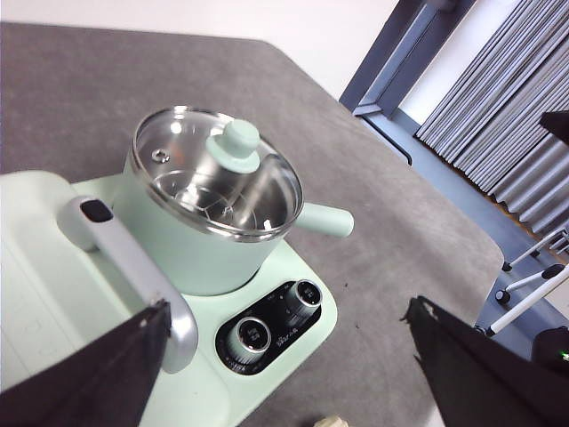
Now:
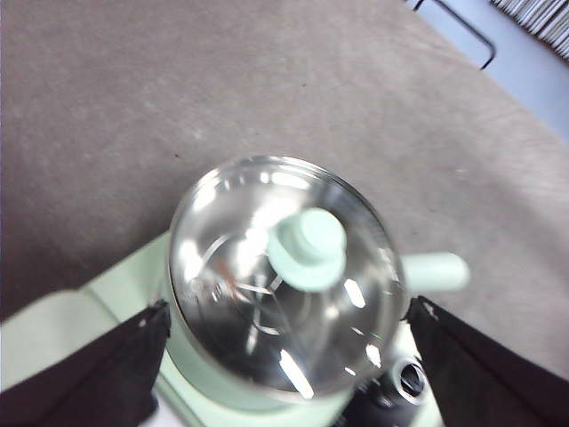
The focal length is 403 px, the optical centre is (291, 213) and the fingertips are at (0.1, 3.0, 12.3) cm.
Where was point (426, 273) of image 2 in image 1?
[318, 216]
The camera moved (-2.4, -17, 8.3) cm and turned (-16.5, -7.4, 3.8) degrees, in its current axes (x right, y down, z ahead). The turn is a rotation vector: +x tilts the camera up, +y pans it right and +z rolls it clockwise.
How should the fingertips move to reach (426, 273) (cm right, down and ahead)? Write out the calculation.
Match in image 1: (318, 216)
Lens distortion: small
Without the rotation = (318, 216) rotated by (16.5, 7.4, -3.8) degrees = (370, 92)
Shift in y = 92 - 273 = -181 px
Pixels from centre = 92 - 213 = -121 px
Depth = (focal length * move down - pixels from centre * move ahead) / shift = (403 * (-17) - (-121) * 8.3) / (-181) = (-6851 - (-1004.3)) / (-181) = -5846.7 / (-181) = 32.3 cm
Right of the camera = (x - centre x) * depth / focal length = (426 - 291) * 32.3 / 403 = 10.8 cm
Down from the camera = (y - centre y) * depth / focal length = (273 - 213) * 32.3 / 403 = 4.8 cm
From the fingertips = (right, down, depth) - fingertips = (10.8, 4.8, 32.3) - (0.1, 3.0, 12.3) = (10.7, 1.8, 20.0) cm
Between the fingers? no
